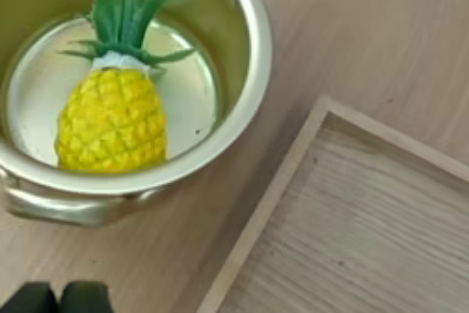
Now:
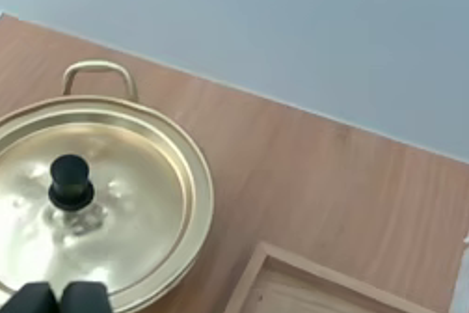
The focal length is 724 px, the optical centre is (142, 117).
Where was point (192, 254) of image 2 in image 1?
[245, 122]
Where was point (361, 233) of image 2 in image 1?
[437, 89]
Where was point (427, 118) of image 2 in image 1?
out of view
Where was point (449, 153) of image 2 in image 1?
out of view
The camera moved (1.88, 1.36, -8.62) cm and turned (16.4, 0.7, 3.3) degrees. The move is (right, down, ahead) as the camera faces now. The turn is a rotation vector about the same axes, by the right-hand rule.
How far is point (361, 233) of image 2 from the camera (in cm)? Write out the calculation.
In image 1: (437, 89)
Lens distortion: small
With the camera's turn undone = (437, 89) rotated by (-16.4, -0.7, -3.3) degrees = (438, 282)
Disparity in x = 438 - 361 = 77 px
Pixels from centre = 438 - 142 = 296 px
Depth = (focal length × move right - pixels from centre × move ahead) / disparity = (724 × 1.88 - 296 × (-8.62)) / 77 = (1361.12 - (-2551.52)) / 77 = 3912.64 / 77 = 50.8 cm
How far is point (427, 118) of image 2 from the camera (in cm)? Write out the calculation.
In image 1: out of view, so can't triangulate
Estimated depth ≈ 53.6 cm
